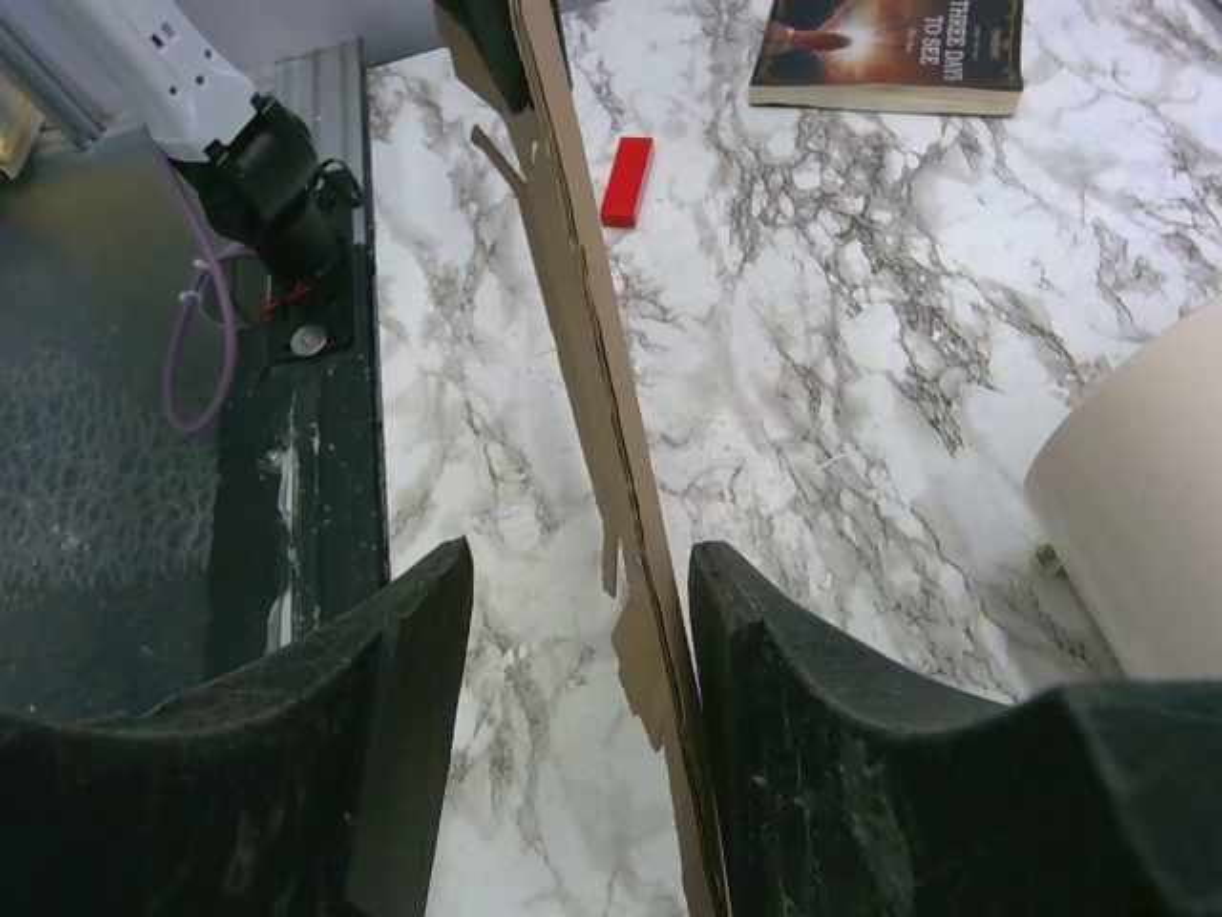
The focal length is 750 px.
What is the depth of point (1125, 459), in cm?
28.2
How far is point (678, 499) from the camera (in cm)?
49.3
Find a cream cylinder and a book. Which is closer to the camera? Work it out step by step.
Cream cylinder: at (1127, 478), depth ≈ 28.3 cm
Book: at (867, 56), depth ≈ 62.3 cm
Depths: 28.3 < 62.3
Answer: cream cylinder
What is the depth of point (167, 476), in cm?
56.9
